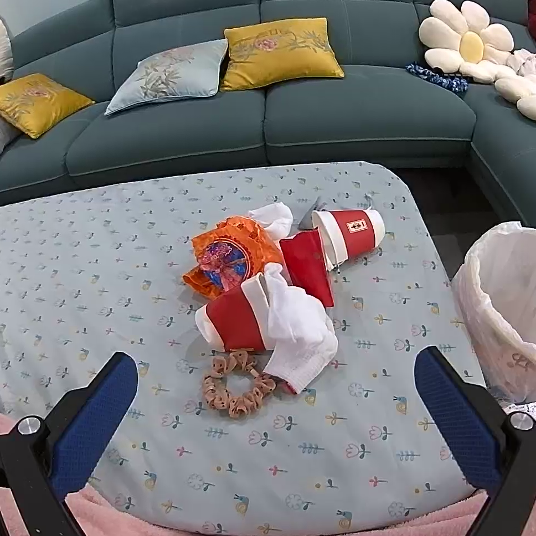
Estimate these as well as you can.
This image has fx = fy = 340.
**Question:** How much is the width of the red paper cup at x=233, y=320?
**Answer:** 7.9 centimeters

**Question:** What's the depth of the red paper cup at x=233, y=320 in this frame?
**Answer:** 36.2 centimeters

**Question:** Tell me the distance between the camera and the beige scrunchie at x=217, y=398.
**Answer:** 32.5 centimeters

